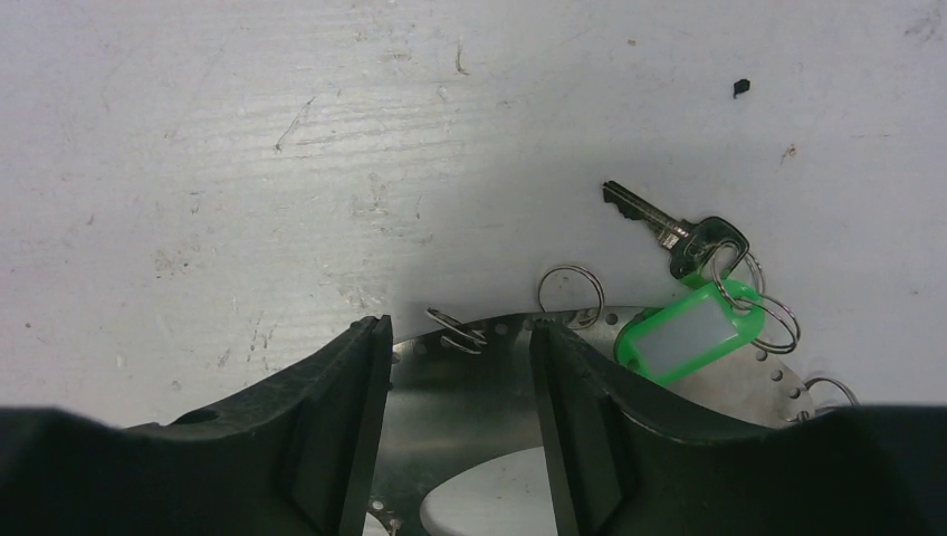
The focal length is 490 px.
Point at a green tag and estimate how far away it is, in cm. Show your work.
Location: (669, 345)
Endpoints: (674, 304), (705, 365)
Apparent span = √((705 − 674)² + (365 − 304)²) = 68 px
Physical span ≈ 2.2 cm
Distance = focal length × physical span / apparent span = 490 × 2.2 / 68 = 15.9 cm
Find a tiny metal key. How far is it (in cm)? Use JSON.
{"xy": [688, 239], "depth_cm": 16.1}
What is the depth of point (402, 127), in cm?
15.8
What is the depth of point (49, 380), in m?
0.175
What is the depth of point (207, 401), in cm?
17.6
